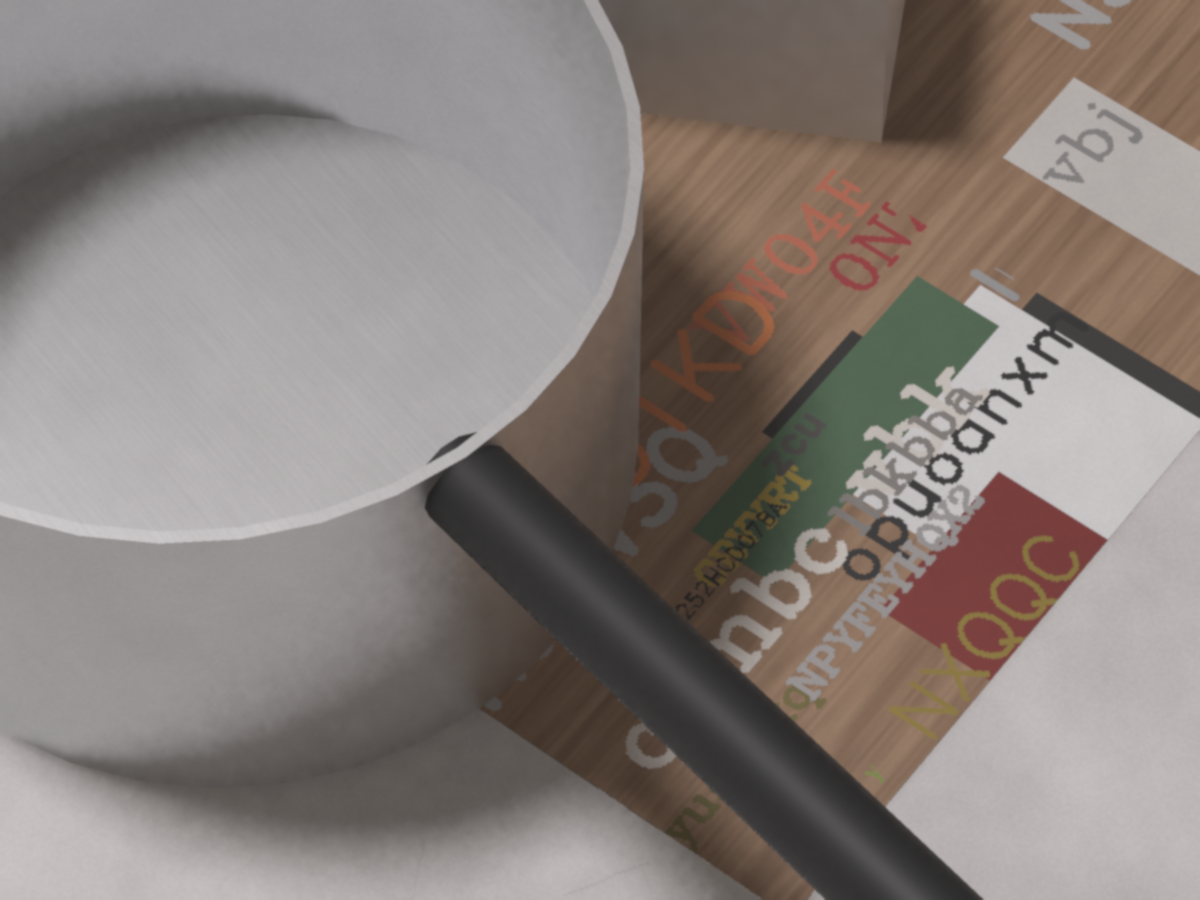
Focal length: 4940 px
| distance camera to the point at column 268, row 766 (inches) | 45.0 |
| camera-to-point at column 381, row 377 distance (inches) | 47.5 |
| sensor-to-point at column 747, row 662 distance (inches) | 45.9 |
